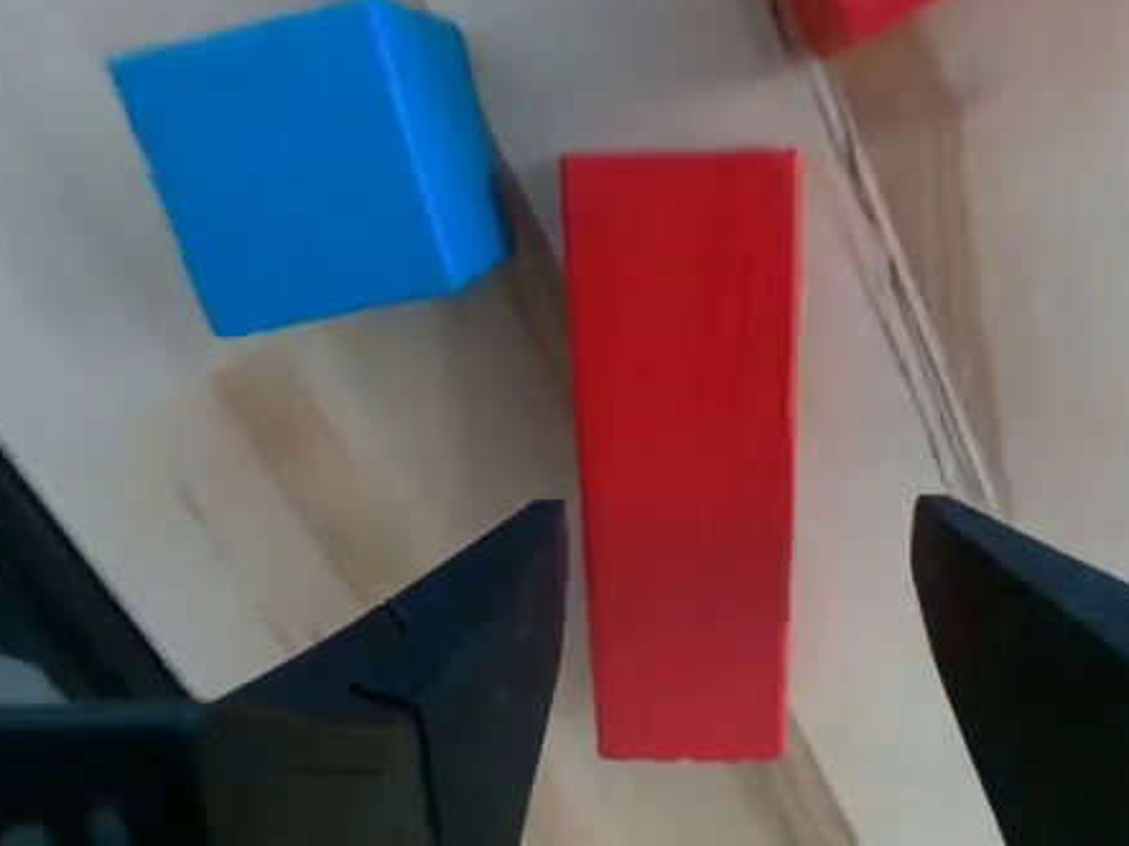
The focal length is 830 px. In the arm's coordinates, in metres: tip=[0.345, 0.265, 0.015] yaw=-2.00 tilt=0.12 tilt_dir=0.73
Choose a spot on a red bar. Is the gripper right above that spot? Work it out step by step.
Red bar: pixel (681, 439)
Going straight down, the gripper lands at: (750, 521)
Gap right in the picture ≈ -0.009 m
Gap up in the picture ≈ 0.012 m
Picture right, in the arm's axes = (cos(yaw), sin(yaw)) = (cos(-2.00), sin(-2.00)) = (-0.416, -0.909)
Picture up, in the arm's axes = (-sin(yaw), cos(yaw)) = (0.909, -0.416)
Move = gap right × picture right + gap up × picture up = -0.009 × (-0.416, -0.909) + 0.012 × (0.909, -0.416) = (0.015, 0.003) m
New position = tip + move = (0.345, 0.265) + (0.015, 0.003) = (0.360, 0.268) m
Length of the move = √(0.015² + 0.003²) = 0.015 m
Lined up (within 0.02 m)? 0.015 < 0.02, so yes
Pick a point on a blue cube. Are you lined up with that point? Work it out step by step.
Blue cube: pixel (309, 159)
Going straight down, the gripper lands at: (750, 521)
Gap right in the picture ≈ -0.046 m
Gap up in the picture ≈ 0.048 m
Picture right, in the arm's axes = (cos(yaw), sin(yaw)) = (cos(-2.00), sin(-2.00)) = (-0.416, -0.909)
Picture up, in the arm's axes = (-sin(yaw), cos(yaw)) = (0.909, -0.416)
Move = gap right × picture right + gap up × picture up = -0.046 × (-0.416, -0.909) + 0.048 × (0.909, -0.416) = (0.063, 0.022) m
New position = tip + move = (0.345, 0.265) + (0.063, 0.022) = (0.408, 0.287) m
Length of the move = √(0.063² + 0.022²) = 0.067 m
Lined up (within 0.02 m)? 0.067 ≥ 0.02, so no
